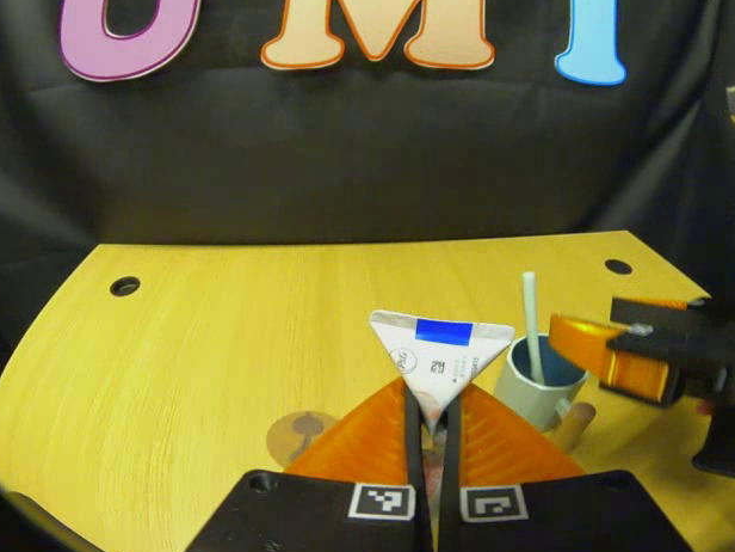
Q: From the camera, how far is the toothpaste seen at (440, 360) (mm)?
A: about 136 millimeters
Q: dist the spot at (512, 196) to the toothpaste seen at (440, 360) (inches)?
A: about 24 inches
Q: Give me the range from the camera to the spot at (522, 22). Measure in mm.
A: about 450 millimeters
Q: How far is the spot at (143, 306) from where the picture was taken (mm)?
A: about 487 millimeters
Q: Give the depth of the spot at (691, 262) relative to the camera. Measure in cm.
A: about 64 centimeters
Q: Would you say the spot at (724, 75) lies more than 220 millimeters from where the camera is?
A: yes
